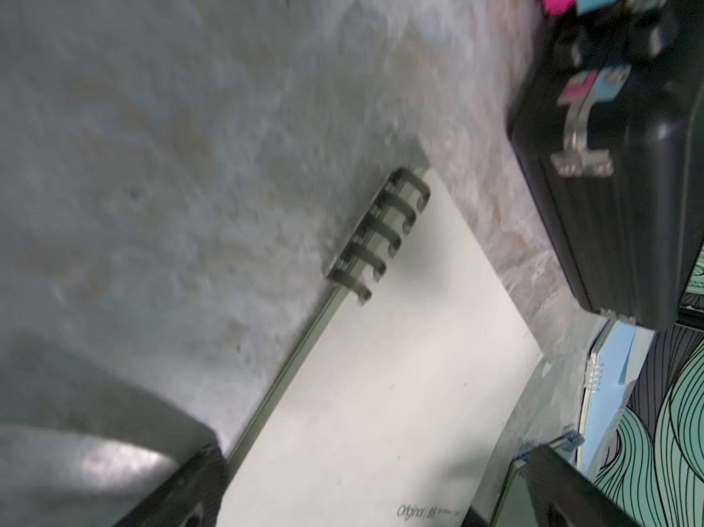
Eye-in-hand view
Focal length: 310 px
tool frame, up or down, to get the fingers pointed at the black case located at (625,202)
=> up
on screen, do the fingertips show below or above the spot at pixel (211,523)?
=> above
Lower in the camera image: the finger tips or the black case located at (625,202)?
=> the finger tips
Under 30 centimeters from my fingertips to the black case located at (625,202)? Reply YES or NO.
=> YES
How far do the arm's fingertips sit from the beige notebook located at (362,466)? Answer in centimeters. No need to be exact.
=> about 5 centimeters
